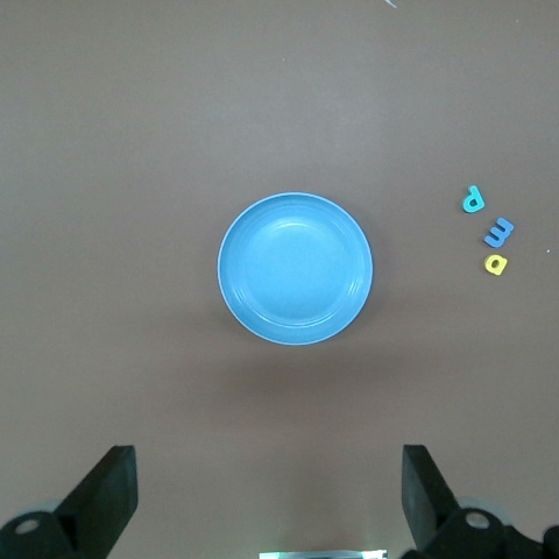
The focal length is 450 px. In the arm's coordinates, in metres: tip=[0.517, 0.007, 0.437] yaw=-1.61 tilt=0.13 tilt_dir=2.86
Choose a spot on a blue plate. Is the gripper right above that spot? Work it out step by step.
Blue plate: pixel (294, 256)
Going straight down, the gripper lands at: (301, 260)
Offset right in the image ~ -0.010 m
Offset up in the image ~ 0.005 m
Image right, in the arm's axes = (cos(yaw), sin(yaw)) = (cos(-1.61), sin(-1.61)) = (-0.039, -0.999)
Image up, in the arm's axes = (-sin(yaw), cos(yaw)) = (0.999, -0.039)
Move = offset right * image right + offset up * image up = -0.010 * (-0.039, -0.999) + 0.005 * (0.999, -0.039) = (0.005, 0.010) m
Target = tip + move = (0.517, 0.007) + (0.005, 0.010) = (0.522, 0.017) m
Length of the move = sqrt(0.005**2 + 0.010**2) = 0.011 m
Lined up (within 0.02 m)? 0.011 < 0.02, so yes
